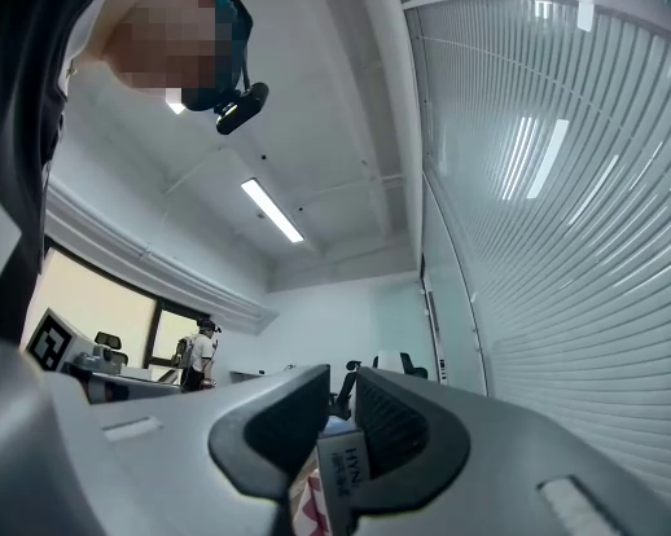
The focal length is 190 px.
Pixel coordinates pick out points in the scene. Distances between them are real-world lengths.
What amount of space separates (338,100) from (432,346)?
3330mm

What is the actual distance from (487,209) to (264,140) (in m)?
2.559

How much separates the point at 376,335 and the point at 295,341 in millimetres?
1440

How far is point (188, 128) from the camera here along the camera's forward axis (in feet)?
5.896

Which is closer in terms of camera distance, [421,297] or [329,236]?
[421,297]

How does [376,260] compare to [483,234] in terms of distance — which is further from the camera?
[376,260]

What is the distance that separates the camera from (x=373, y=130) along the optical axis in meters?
2.143

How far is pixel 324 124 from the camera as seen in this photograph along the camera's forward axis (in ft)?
6.747

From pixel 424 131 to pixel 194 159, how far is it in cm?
277.1

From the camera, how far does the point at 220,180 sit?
99.91 inches

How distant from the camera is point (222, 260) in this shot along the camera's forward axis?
316.2cm

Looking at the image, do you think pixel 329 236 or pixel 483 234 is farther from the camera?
pixel 329 236

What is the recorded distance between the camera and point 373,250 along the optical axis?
3635 millimetres

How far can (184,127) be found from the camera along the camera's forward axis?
1771mm

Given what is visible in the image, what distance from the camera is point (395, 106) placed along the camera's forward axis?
1.715m

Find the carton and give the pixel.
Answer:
(345, 464)

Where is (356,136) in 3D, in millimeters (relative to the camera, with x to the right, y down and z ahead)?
(245, -1572, 2084)

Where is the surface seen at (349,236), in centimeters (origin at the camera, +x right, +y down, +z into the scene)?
(27.2, -64.1, 389.5)
